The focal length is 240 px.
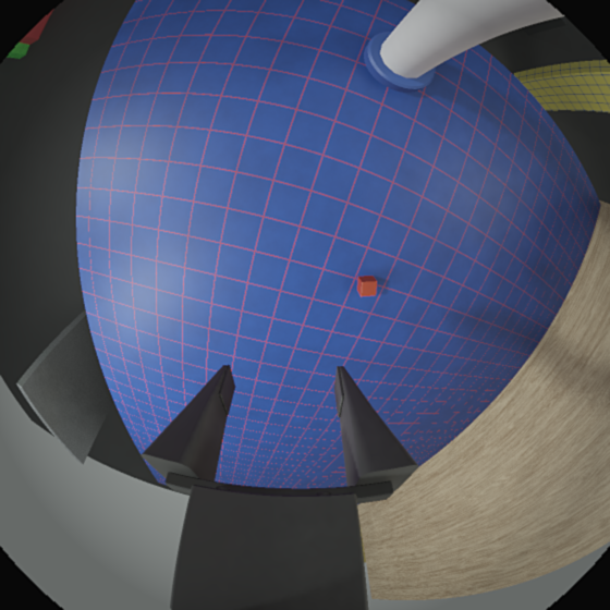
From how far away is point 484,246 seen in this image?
30.6 cm

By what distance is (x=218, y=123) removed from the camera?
0.707 feet

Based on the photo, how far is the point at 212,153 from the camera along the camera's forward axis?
234mm

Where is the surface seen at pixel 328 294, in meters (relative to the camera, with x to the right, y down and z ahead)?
(0.033, -0.014, 0.337)

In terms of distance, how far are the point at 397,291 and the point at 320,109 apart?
0.268 meters

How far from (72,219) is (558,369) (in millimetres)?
2016

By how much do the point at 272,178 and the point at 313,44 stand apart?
0.190 meters

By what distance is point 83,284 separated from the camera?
0.301 metres

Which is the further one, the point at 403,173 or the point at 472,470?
the point at 472,470

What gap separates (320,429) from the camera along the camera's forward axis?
513mm

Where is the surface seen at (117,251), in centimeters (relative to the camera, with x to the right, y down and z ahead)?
(-28.3, -8.1, 28.1)

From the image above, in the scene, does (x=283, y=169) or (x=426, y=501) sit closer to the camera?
(x=283, y=169)

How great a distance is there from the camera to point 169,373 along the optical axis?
40.5 cm

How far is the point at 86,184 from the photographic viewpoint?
8.75 inches

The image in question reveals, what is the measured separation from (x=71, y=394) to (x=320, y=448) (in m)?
1.261

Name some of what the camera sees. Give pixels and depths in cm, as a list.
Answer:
- block (366, 285): 30.9 cm

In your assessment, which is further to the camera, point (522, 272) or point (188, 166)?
point (522, 272)

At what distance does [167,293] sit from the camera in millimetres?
322
